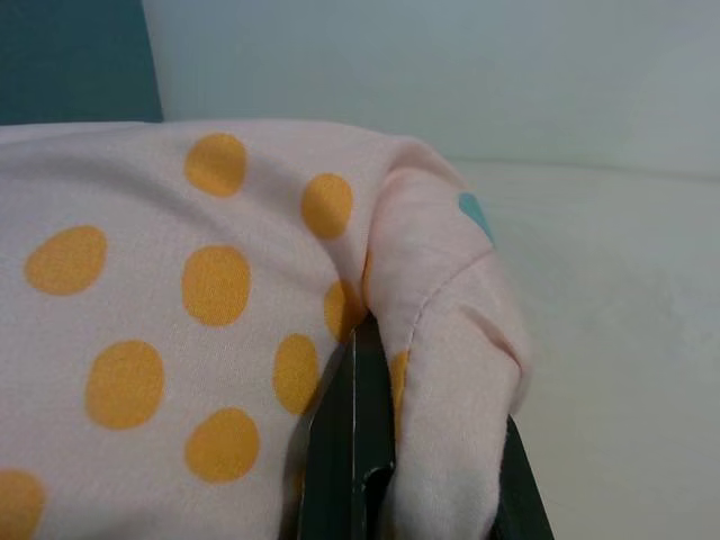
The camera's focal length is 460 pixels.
Pixel (227, 367) appears at a camera distance of 0.079 m.
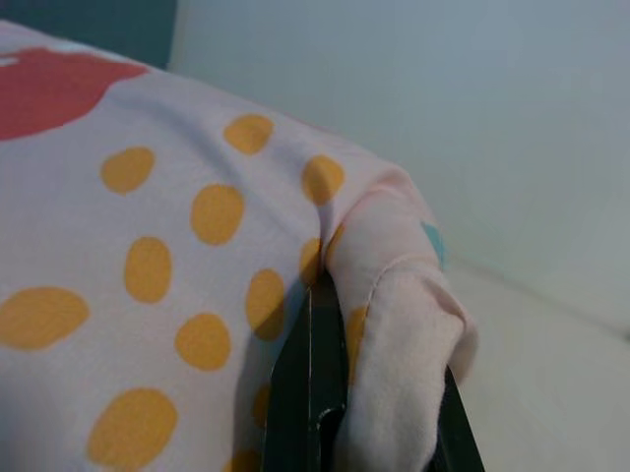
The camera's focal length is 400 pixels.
Pixel (82, 245) appears at a camera distance of 0.076 m.
